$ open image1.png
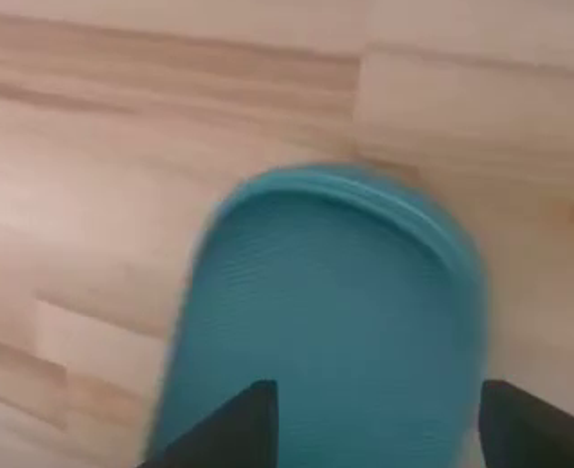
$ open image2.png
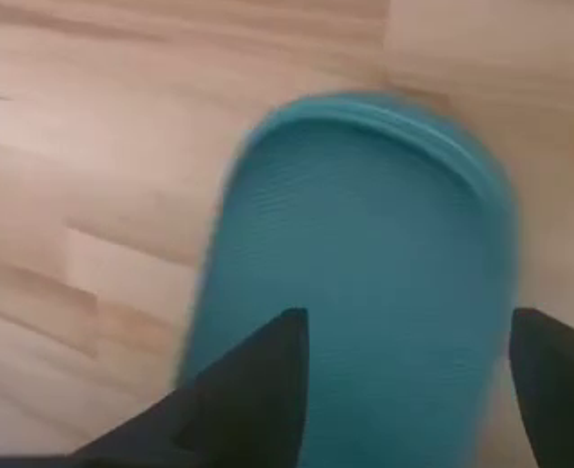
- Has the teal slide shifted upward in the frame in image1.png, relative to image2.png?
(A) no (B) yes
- (A)
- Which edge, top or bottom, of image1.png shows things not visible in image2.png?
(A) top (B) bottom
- (A)
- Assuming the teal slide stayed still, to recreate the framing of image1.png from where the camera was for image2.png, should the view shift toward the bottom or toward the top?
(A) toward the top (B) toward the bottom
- (A)
